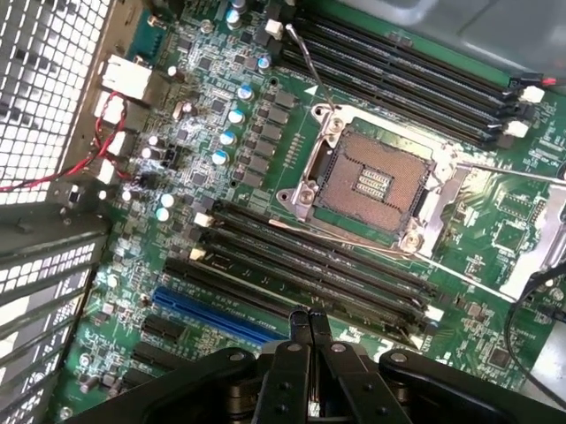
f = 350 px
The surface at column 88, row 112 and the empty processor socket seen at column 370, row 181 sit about seventeen centimetres from each other.
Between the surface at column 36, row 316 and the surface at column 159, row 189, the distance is ten centimetres.
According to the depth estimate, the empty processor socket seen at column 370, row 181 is twenty-one centimetres from the camera.
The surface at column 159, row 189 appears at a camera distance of twenty-two centimetres.
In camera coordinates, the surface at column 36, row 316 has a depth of eighteen centimetres.
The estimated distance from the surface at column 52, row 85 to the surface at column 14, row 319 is eleven centimetres.
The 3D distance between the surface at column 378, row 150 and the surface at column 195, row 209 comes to twelve centimetres.
